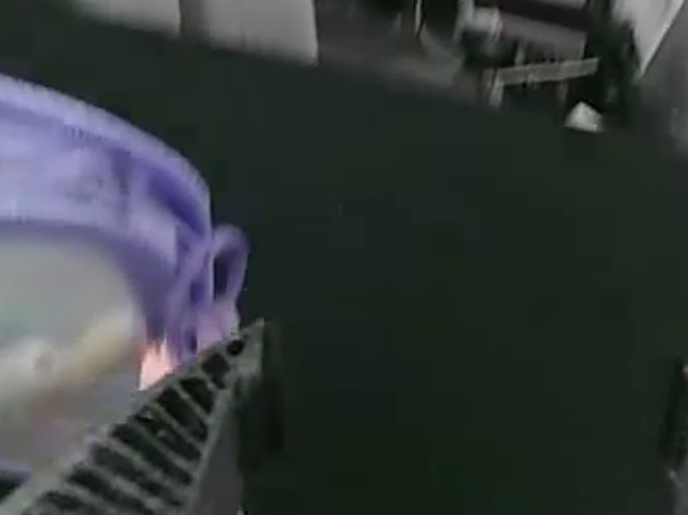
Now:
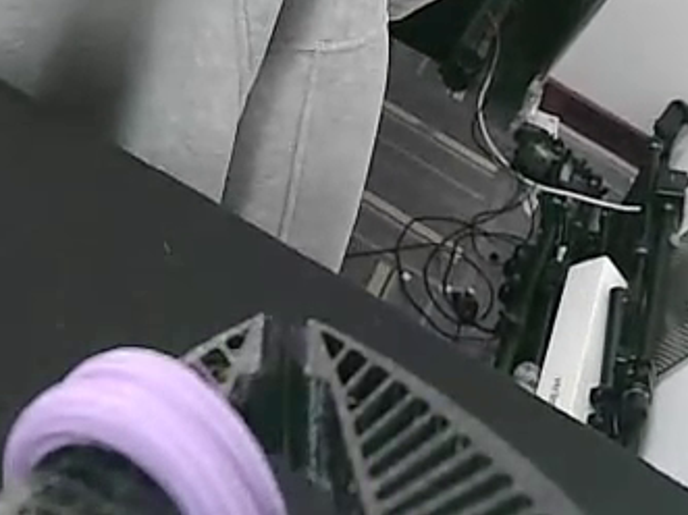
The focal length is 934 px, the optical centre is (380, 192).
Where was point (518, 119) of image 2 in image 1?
[459, 25]
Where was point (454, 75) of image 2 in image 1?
[385, 3]
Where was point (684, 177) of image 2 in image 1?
[629, 23]
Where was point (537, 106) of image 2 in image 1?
[473, 7]
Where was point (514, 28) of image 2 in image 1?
out of view
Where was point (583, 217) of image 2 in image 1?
[549, 94]
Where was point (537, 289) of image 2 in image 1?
hidden
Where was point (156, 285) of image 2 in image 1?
[140, 97]
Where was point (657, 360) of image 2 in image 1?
hidden
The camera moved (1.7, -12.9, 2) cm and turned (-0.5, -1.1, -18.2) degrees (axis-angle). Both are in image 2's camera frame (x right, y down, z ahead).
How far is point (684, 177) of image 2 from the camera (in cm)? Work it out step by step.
In image 1: (629, 23)
Lens distortion: small
With the camera's turn undone = (629, 23) rotated by (0.5, 1.1, 18.2) degrees = (690, 103)
Disparity in y = 103 - 177 = -74 px
Pixels from centre = 103 - 192 = -89 px
Depth = (focal length * move down - pixels from centre * move ahead) / disparity = (934 * (-12.9) - (-89) * 2) / (-74) = (-12048.6 - (-178)) / (-74) = -11870.6 / (-74) = 160.4 cm
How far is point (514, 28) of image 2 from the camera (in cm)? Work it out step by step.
In image 1: out of view, so can't triangulate
Depth: about 185.3 cm
